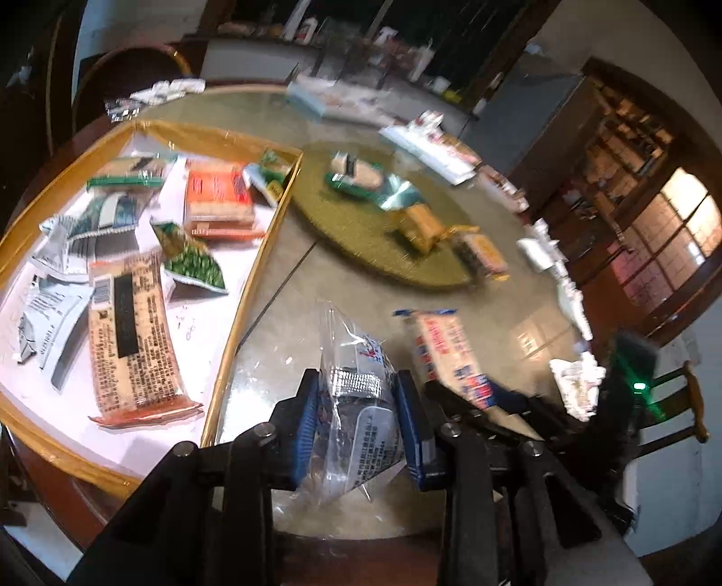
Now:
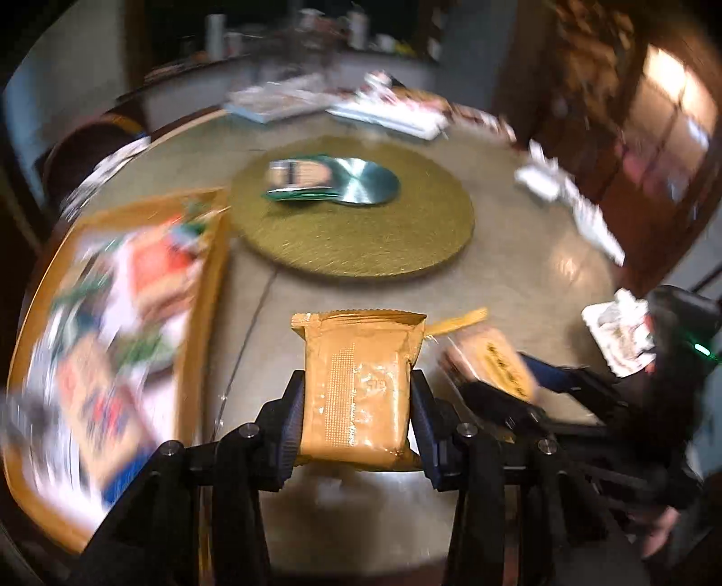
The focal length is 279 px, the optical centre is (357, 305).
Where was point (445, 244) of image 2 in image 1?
[456, 272]
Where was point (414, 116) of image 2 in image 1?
[450, 161]
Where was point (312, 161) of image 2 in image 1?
[369, 166]
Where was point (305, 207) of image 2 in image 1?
[351, 200]
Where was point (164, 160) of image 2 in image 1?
[221, 108]
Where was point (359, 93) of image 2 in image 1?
[412, 124]
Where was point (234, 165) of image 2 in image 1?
[289, 140]
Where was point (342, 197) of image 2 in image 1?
[384, 204]
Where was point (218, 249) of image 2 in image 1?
[286, 201]
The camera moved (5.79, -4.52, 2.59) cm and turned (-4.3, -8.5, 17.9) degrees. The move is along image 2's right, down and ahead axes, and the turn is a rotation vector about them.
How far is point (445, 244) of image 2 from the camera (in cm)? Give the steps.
Match in image 1: (456, 272)
Lens distortion: small
With the camera's turn undone = (456, 272) rotated by (4.3, 8.5, -17.9) degrees = (487, 210)
Shift in x = 487 - 445 = 42 px
Pixels from centre = 487 - 357 = 130 px
Depth = (focal length * move right - pixels from centre * move ahead) / shift = (279 * 5.79 - 130 * 2.59) / 42 = (1615.41 - 336.7) / 42 = 1278.71 / 42 = 30.4 cm
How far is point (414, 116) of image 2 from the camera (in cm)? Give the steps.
Match in image 1: (450, 161)
Lens distortion: too large to triangulate
Depth by eye: about 51.0 cm
